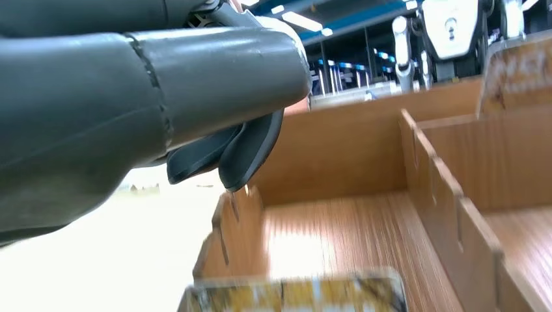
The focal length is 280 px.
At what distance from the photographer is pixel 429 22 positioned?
1.77 m
